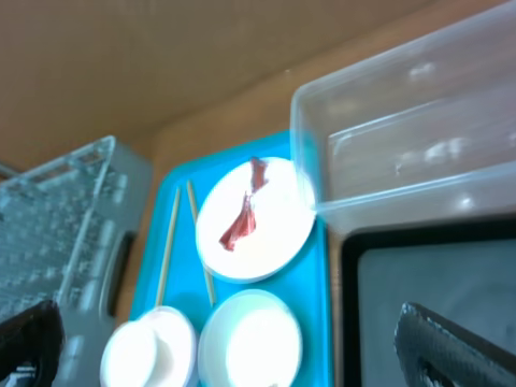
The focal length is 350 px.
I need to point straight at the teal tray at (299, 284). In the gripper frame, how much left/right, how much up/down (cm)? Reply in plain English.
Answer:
The in-plane displacement from the gripper axis to the teal tray at (299, 284) amounts to 8.5 cm to the right and 20.6 cm down.
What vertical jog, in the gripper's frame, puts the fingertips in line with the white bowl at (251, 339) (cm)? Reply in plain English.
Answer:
To line the gripper up with the white bowl at (251, 339) in its own frame, it must move 25.7 cm down.
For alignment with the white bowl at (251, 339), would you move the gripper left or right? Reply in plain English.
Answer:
Relative to the end effector, the white bowl at (251, 339) falls on the right.
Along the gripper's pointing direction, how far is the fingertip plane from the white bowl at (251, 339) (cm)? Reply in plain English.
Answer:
Projected onto the approach axis, the distance from the fingertips to the white bowl at (251, 339) comes to 23.0 cm.
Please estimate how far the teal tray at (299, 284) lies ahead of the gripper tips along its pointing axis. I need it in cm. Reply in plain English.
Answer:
Only counting the approach direction, the teal tray at (299, 284) is forward of the fingertip plane by 26.7 cm.
